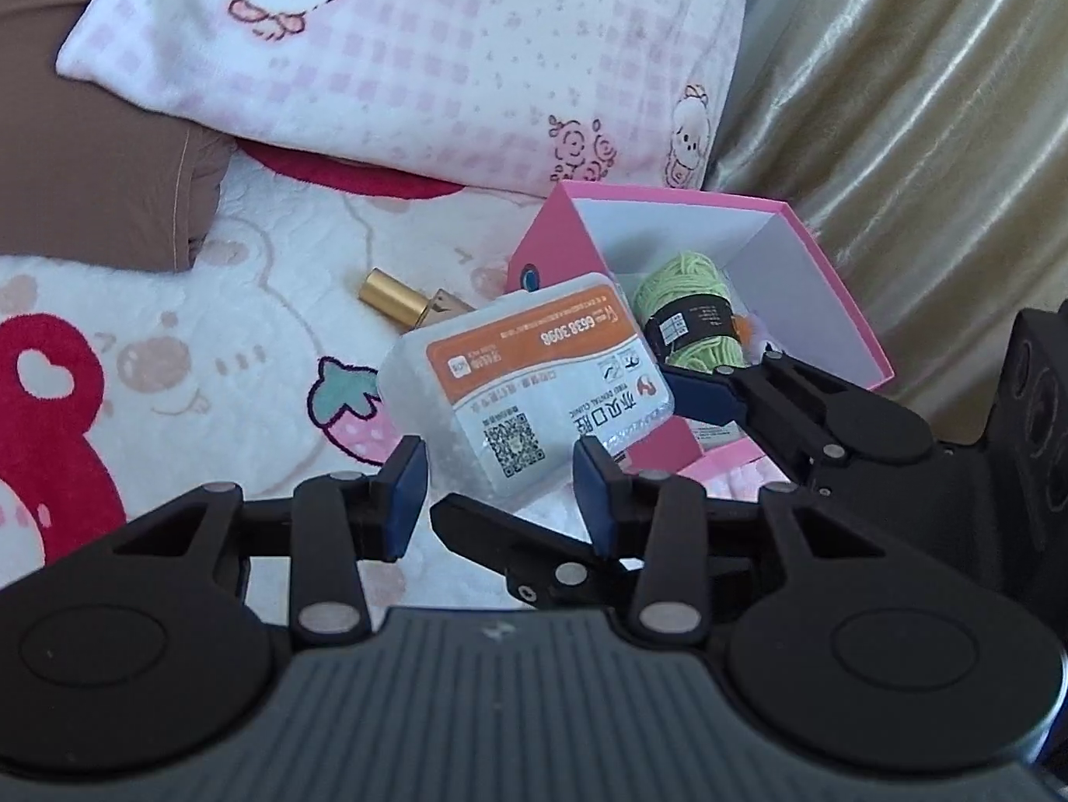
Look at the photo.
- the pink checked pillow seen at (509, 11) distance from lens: 0.44 metres
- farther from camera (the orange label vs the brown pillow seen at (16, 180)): The brown pillow
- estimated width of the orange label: 0.02 metres
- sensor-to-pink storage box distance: 0.47 metres
